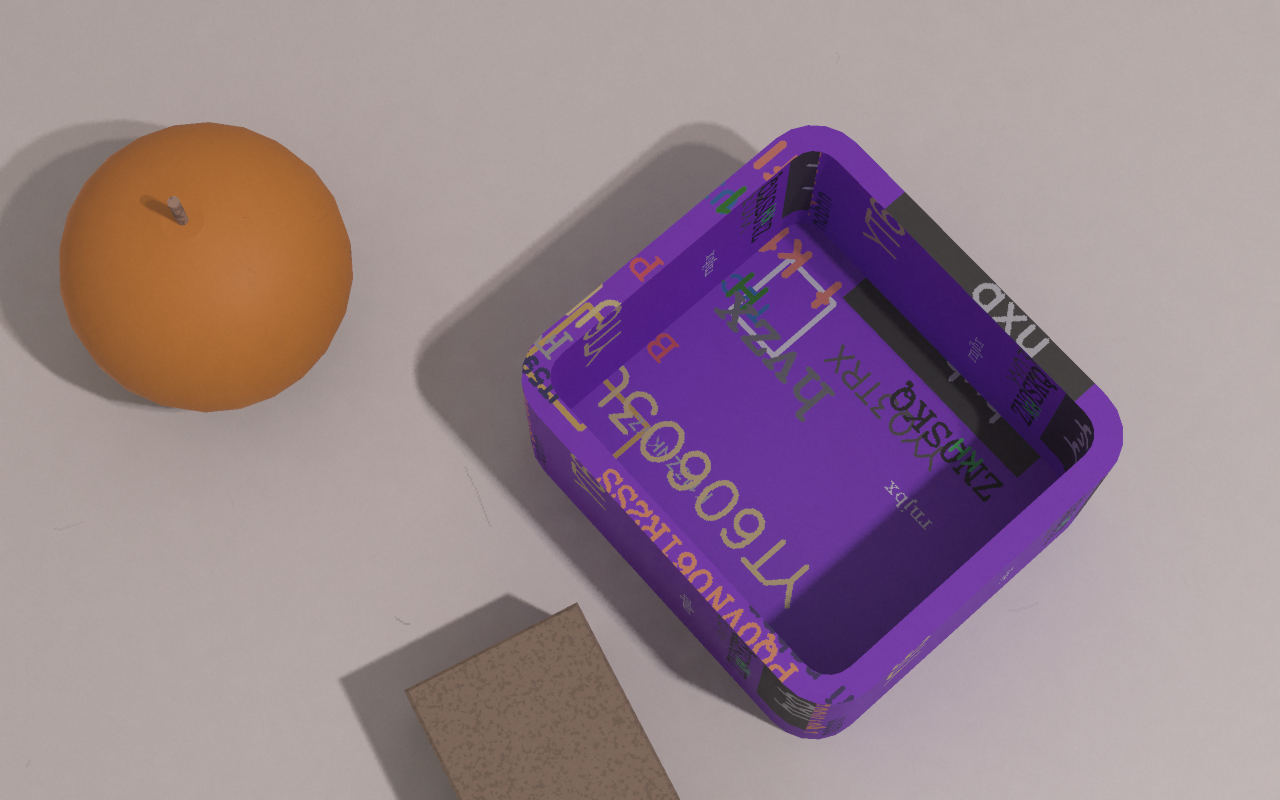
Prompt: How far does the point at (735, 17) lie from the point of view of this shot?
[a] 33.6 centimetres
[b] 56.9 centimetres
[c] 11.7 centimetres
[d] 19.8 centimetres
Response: [b]

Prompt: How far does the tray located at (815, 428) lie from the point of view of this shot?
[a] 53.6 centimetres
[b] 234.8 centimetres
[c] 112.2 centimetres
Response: [a]

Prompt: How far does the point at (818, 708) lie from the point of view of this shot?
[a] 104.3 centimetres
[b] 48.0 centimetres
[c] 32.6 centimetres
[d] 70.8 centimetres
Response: [b]

